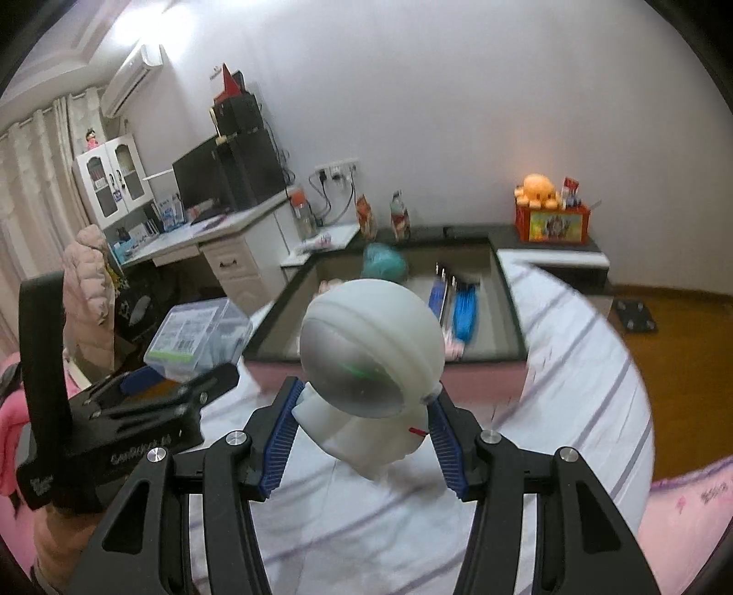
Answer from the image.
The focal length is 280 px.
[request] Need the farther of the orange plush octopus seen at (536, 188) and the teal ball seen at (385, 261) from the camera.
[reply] The orange plush octopus is the farther one.
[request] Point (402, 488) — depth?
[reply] About 19.0 cm from the camera.
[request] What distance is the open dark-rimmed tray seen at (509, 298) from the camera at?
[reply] Estimated at 25.9 cm.
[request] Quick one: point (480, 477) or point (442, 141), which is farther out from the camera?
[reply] The more distant is point (442, 141).
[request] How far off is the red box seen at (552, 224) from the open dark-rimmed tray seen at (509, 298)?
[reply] Approximately 99.8 cm.
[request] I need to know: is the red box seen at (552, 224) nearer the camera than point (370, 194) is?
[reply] Yes.
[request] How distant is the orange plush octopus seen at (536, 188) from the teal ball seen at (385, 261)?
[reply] Straight line: 93.4 cm.
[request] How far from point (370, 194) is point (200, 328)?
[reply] Close to 134.1 cm.
